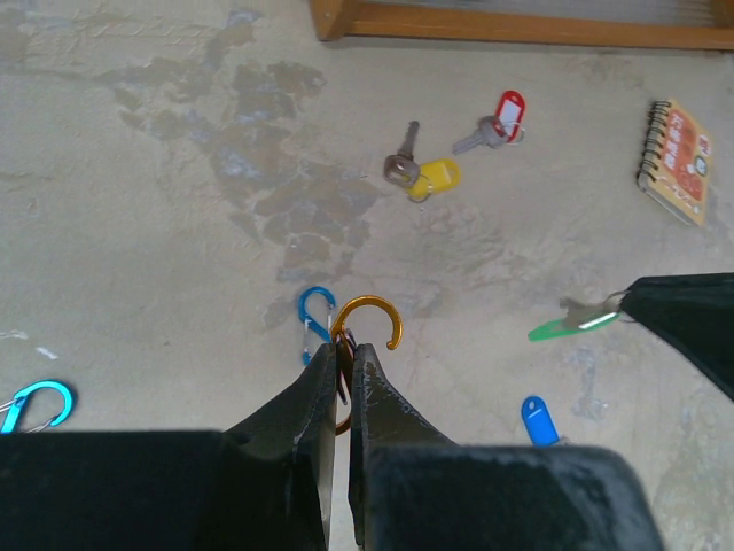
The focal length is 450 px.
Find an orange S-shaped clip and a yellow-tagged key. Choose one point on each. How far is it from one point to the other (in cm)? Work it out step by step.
Orange S-shaped clip: at (340, 332), depth ~ 14.9 cm
Yellow-tagged key: at (439, 177), depth ~ 31.7 cm
Gap across the image ~ 10.7 cm
Depth gap = 31.7 - 14.9 = 16.8 cm
Total distance = sqrt(gap across the image**2 + depth gap**2) = sqrt(10.7**2 + 16.8**2) = 19.9 cm
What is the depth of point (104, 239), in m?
0.233
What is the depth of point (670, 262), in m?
0.404
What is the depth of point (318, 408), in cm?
9.0
